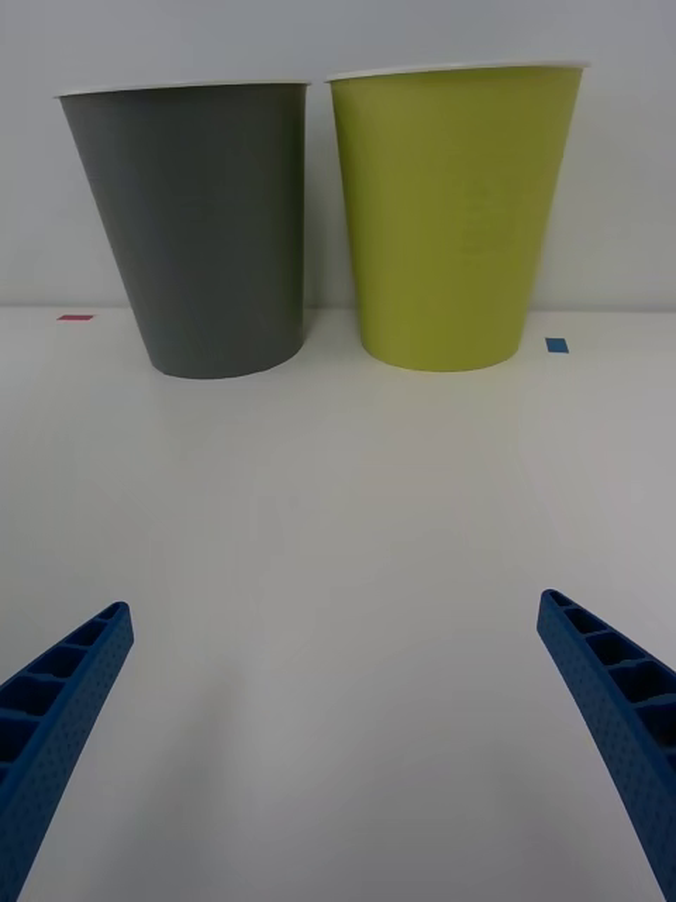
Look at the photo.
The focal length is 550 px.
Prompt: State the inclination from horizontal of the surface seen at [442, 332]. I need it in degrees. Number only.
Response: 87

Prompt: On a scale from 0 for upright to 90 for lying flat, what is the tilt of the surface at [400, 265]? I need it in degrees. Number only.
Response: 4

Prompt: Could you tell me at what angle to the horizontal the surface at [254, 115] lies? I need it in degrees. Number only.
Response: 82

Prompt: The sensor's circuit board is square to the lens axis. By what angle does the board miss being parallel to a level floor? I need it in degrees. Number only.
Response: 57

